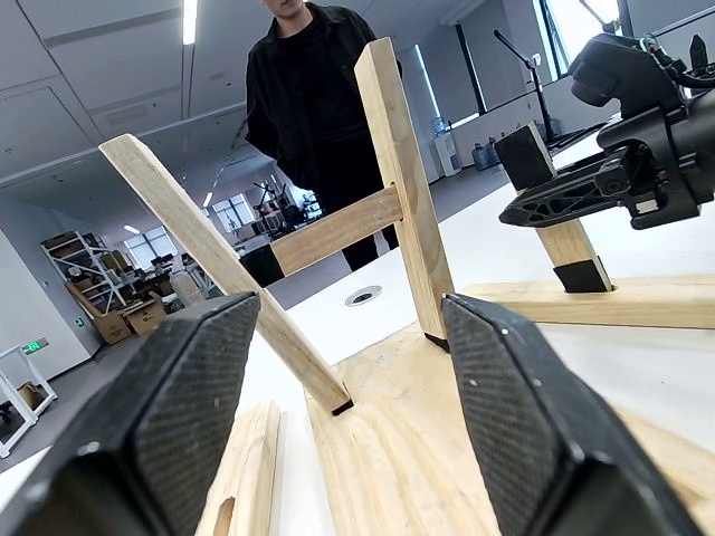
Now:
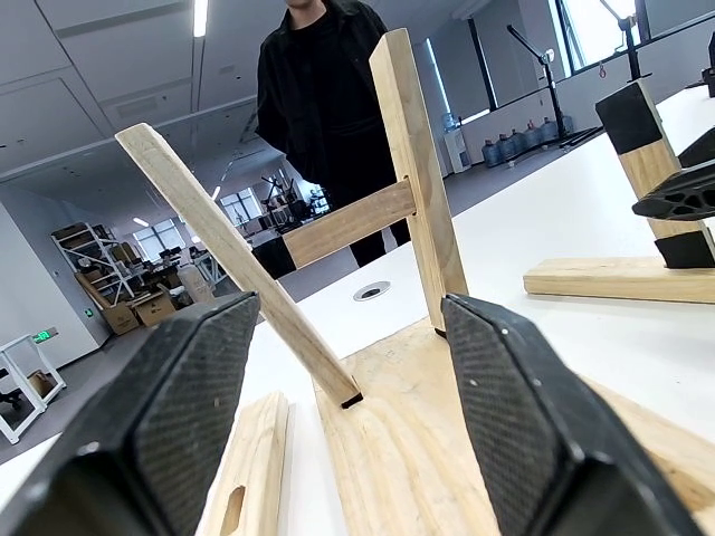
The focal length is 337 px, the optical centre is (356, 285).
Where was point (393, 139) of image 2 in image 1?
[379, 146]
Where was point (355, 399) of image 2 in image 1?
[346, 405]
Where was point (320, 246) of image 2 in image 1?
[307, 253]
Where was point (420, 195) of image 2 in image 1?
[407, 202]
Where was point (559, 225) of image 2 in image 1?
hidden
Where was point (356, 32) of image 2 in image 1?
[343, 40]
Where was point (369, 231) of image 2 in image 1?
[356, 238]
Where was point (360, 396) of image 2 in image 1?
[350, 403]
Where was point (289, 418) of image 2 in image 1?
[281, 426]
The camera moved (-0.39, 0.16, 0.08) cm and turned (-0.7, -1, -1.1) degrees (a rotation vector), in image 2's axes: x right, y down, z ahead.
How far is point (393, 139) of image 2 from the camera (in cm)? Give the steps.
Match in image 1: (379, 146)
Lens distortion: small
Corrected for the turn = (379, 146) rotated by (0.7, 1, 1.1) degrees = (388, 141)
Parallax in x = 388 − 393 = -5 px, too small to triangulate
Depth ≈ 24.3 cm
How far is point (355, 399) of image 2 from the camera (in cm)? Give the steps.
Match in image 1: (346, 405)
Lens distortion: small
Corrected for the turn = (346, 405) rotated by (0.7, 1, 1.1) degrees = (350, 400)
Parallax in x = 350 − 355 = -5 px, too small to triangulate
Depth ≈ 22.1 cm
